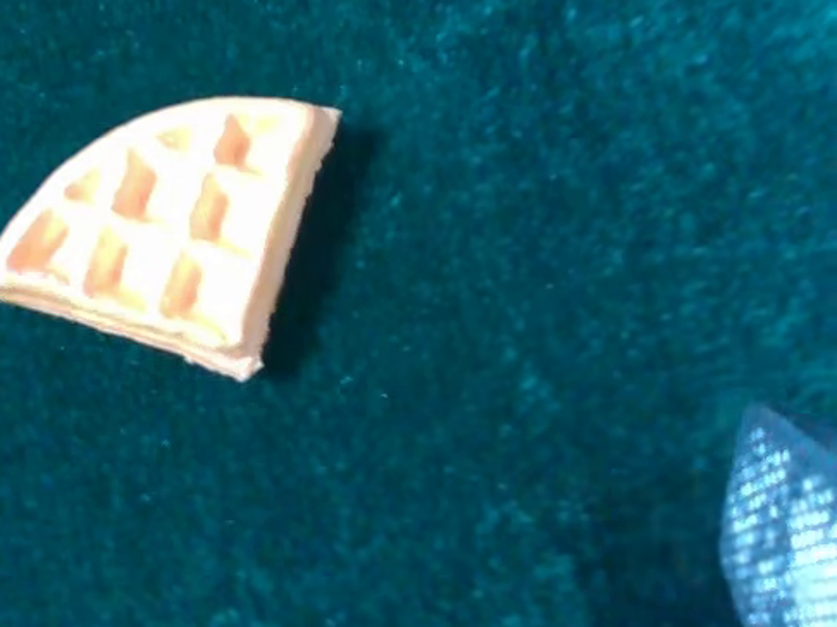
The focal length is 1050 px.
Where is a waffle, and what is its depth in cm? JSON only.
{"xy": [162, 233], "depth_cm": 29.9}
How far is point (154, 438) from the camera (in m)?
0.321
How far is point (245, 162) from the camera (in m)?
0.304
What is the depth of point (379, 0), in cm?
34.6
